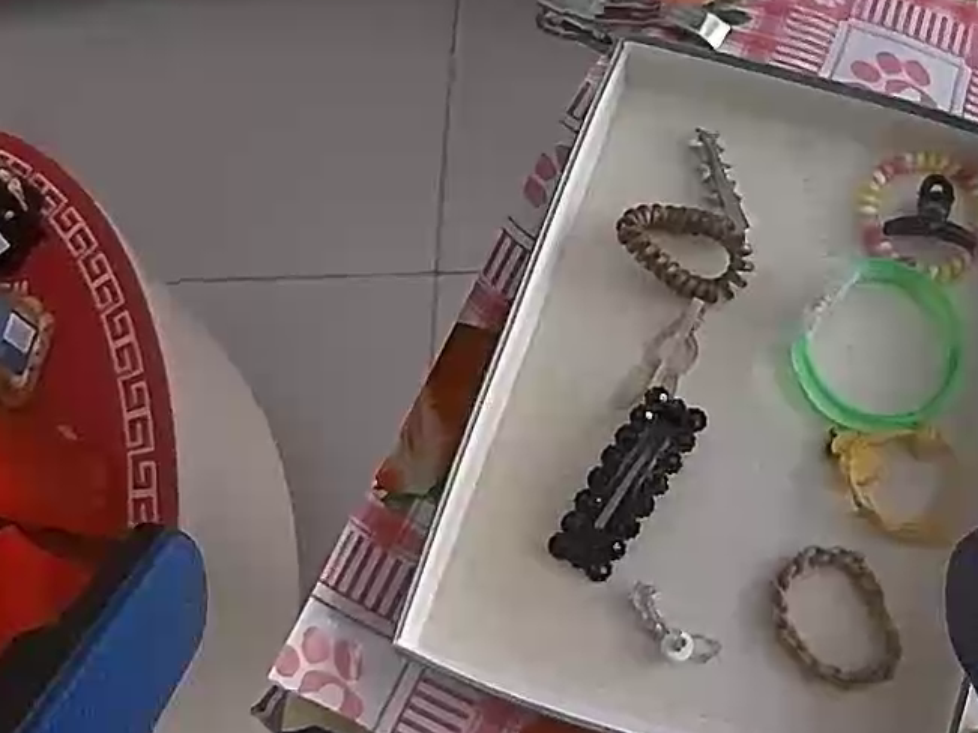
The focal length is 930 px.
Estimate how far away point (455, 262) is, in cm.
101.8
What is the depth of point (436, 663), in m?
0.31
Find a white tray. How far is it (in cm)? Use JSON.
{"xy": [502, 616], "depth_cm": 34.9}
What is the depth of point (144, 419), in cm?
60.4
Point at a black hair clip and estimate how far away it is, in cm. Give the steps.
Pixel: (660, 433)
Opposite edges: (573, 567), (679, 400)
Apparent span = √((679 - 573)² + (567 - 400)²) = 198 px
Actual span ≈ 8.0 cm
Depth = focal length · actual span / apparent span = 930 · 8.0 / 198 = 37.6 cm
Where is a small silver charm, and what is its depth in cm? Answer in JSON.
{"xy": [685, 649], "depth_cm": 33.2}
